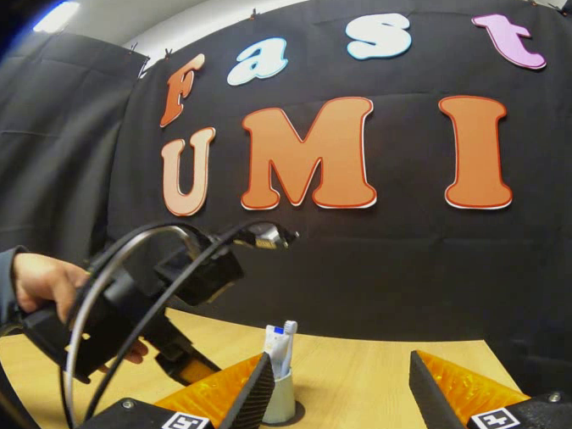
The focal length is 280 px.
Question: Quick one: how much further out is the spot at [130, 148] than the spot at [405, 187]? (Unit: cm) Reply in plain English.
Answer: 53.5 centimeters behind.

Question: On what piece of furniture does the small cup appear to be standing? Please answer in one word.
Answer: Table

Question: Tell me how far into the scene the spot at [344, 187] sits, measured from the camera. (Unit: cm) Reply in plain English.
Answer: The camera is 58.4 centimeters from the spot at [344, 187].

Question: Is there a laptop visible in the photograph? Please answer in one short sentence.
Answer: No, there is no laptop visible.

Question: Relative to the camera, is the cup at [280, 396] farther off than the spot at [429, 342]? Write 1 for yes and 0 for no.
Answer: 0

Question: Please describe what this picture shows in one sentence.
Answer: A hand holds a black gripper device with cables above a wooden table, where a small cup holds a tube and another slender item, in front of a black backdrop with letters reading "Fast UMI".

